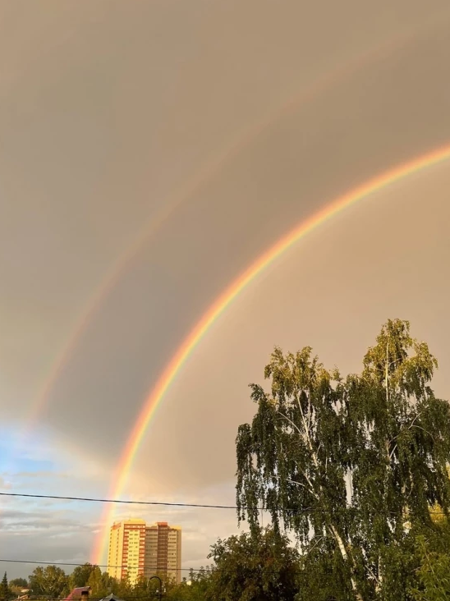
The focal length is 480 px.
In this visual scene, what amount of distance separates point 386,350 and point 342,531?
7437mm

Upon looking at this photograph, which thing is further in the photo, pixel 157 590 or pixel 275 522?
pixel 157 590

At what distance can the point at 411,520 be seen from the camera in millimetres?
16843

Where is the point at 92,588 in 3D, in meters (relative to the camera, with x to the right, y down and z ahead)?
(-19.31, 41.98, 69.97)

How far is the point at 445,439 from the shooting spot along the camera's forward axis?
57.2 feet

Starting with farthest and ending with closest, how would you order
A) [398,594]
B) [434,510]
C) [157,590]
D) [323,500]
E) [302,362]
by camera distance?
[157,590]
[434,510]
[302,362]
[323,500]
[398,594]

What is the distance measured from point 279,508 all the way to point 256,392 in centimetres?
488

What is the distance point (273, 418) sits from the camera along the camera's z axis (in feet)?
67.4

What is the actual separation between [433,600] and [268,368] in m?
13.3

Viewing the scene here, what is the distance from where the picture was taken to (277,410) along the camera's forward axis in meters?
21.2

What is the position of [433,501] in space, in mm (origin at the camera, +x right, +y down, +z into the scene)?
(8000, 7742, 18600)

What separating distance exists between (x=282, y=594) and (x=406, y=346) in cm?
1365

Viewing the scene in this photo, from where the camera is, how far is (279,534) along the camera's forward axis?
19.6m

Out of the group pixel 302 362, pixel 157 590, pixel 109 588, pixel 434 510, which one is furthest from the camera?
pixel 109 588

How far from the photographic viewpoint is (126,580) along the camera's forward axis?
68.6m

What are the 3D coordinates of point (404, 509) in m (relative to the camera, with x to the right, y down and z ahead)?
(6.60, 7.71, 17.80)

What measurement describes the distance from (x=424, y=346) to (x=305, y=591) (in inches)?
409

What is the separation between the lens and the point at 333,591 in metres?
17.0

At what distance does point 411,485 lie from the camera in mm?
17959

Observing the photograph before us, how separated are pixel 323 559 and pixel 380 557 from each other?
2.33m

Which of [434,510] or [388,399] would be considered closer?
[388,399]

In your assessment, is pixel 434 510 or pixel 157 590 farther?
pixel 157 590

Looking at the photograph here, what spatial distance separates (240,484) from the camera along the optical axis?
20391 mm
